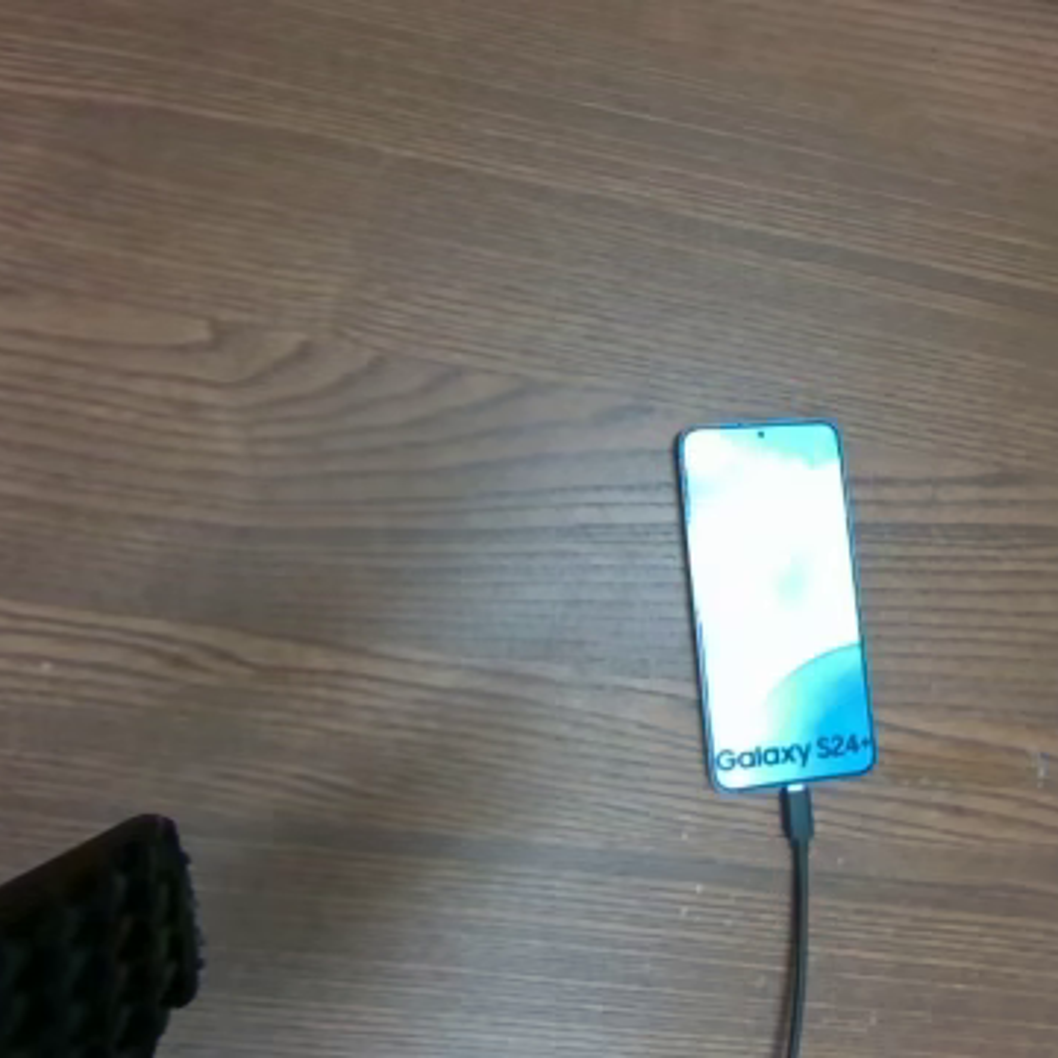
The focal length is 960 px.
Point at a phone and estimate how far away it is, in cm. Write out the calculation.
Pixel: (756, 468)
Opposite edges: (756, 424), (794, 783)
Size in the image = sqrt((794 - 756)^2 + (783 - 424)^2) = 361 px
Physical size ≈ 15.6 cm
Depth = focal length * physical size / size in the image = 960 * 15.6 / 361 = 41.5 cm
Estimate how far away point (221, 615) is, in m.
0.377
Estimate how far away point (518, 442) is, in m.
0.410
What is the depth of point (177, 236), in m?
0.391
